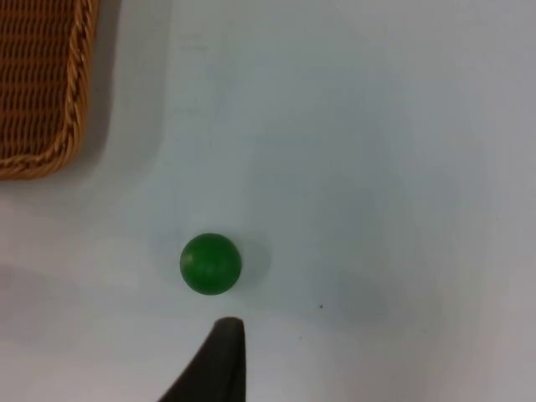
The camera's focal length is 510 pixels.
Q1. Tell me if the green ball seen at 209,264 is wider than 68 mm. Write 1 for yes and 0 for no.
A1. 0

Q2. What's the z-distance of the green ball seen at 209,264 from the camera? Roughly is fine.
A2. 347 mm

